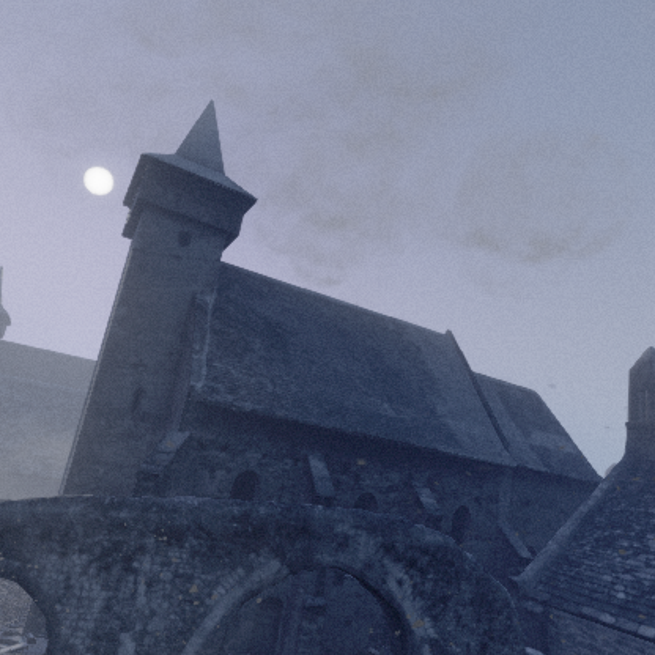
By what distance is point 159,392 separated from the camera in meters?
16.9

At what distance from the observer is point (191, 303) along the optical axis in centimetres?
1802

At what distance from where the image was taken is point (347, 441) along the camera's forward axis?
676 inches

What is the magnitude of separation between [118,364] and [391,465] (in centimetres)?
989

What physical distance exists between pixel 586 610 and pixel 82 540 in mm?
14619

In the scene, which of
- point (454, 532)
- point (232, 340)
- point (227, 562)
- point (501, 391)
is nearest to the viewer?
point (227, 562)

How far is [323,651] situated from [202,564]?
745cm

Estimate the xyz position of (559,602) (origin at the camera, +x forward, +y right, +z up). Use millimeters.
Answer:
(16213, 7444, -8831)

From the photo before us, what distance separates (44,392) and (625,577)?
37.8 m

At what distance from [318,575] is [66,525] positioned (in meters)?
7.61

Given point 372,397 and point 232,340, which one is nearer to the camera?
point 232,340

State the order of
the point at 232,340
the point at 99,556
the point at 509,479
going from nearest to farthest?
the point at 99,556 → the point at 232,340 → the point at 509,479

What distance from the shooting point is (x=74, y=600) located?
9371mm

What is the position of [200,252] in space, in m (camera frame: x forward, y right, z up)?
(18.59, -4.70, 2.75)

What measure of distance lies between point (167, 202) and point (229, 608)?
13.4 meters

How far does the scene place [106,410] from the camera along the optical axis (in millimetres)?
15967

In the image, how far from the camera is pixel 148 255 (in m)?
17.6

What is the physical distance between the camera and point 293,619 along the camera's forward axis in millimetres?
14326

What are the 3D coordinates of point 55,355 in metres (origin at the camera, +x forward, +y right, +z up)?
(50.25, -27.27, -2.80)

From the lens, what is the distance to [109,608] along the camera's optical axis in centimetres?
960

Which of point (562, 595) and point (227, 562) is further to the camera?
point (562, 595)

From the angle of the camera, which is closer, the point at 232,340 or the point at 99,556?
the point at 99,556

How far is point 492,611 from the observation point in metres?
12.9
